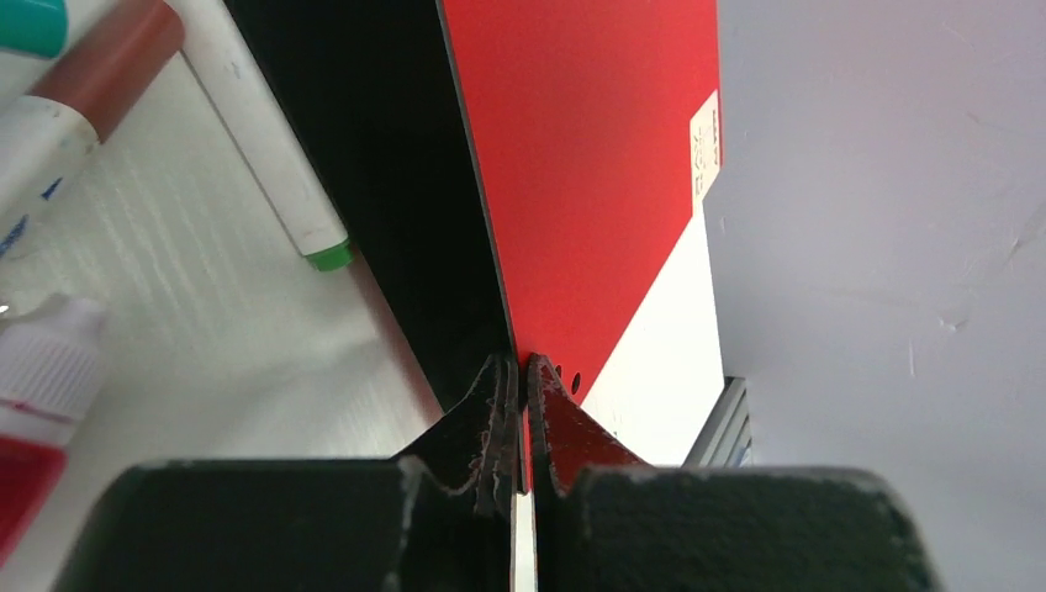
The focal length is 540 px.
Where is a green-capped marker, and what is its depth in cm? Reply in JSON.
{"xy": [332, 258], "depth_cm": 13.9}
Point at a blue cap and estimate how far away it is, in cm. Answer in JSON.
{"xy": [45, 31], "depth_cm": 9.1}
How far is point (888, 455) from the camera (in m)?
0.50
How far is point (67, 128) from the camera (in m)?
0.10
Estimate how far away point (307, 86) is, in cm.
12.7
